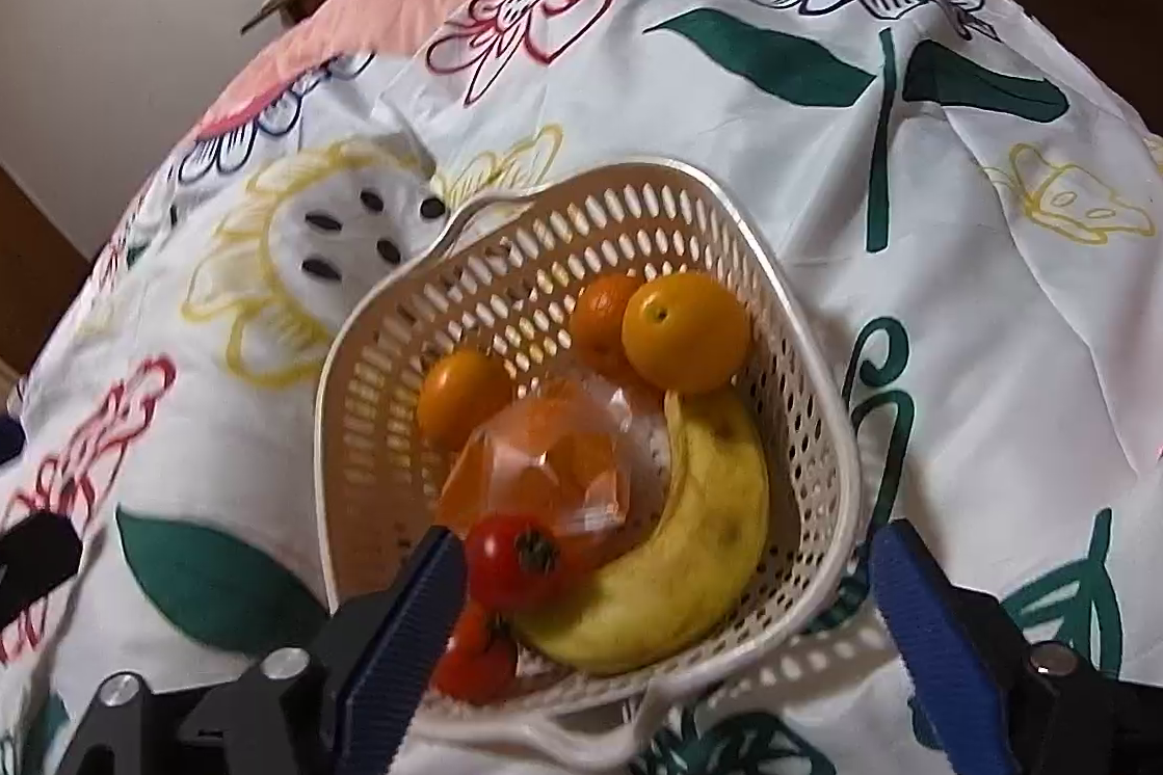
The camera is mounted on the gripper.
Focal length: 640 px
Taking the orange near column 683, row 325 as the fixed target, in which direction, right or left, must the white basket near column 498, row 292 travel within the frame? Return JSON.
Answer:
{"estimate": "right"}
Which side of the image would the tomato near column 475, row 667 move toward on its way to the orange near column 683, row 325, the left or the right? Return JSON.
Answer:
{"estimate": "right"}
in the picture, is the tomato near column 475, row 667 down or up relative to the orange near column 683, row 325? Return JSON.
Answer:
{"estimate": "down"}
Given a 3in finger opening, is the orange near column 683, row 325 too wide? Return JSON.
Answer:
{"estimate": false}
